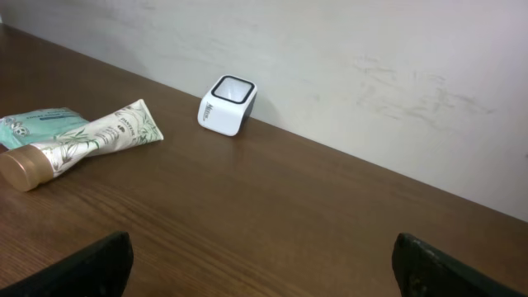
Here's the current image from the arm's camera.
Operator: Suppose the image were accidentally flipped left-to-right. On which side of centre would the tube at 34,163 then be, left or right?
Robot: right
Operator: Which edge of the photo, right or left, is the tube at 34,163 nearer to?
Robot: left
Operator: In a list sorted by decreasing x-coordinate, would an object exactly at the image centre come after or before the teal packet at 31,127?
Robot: before
